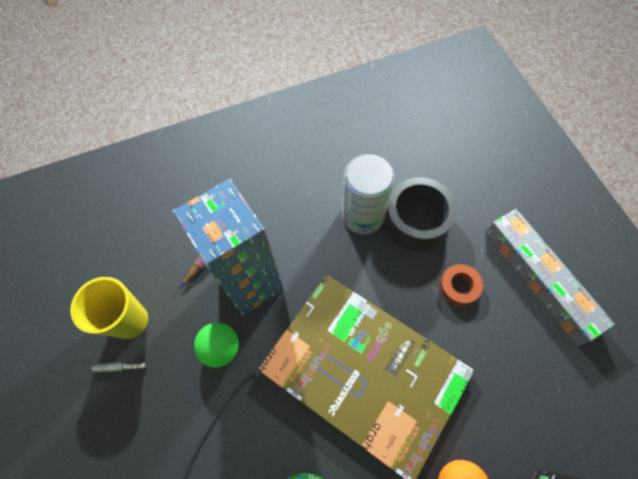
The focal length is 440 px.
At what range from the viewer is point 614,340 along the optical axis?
0.60m

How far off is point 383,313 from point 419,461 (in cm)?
18.4

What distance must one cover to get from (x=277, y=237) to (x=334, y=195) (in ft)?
0.37

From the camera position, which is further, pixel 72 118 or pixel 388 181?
pixel 72 118

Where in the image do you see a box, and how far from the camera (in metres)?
[231,245], 0.443 metres

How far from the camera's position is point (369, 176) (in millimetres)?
573

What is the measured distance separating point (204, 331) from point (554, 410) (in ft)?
1.51

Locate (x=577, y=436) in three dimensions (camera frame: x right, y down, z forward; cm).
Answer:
(32.6, 24.8, 55.9)

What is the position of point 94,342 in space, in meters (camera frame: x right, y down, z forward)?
(-0.313, 0.144, 0.617)

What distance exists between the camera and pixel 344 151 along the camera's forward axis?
73.4 cm

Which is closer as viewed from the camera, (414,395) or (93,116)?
(414,395)

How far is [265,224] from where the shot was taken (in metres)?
0.68

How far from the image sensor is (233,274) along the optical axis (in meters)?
0.49

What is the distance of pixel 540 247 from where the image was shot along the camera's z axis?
2.036 feet

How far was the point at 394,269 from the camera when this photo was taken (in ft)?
2.13

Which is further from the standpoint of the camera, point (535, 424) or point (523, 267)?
point (523, 267)

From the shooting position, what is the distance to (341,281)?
645 millimetres

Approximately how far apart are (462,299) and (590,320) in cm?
16.2
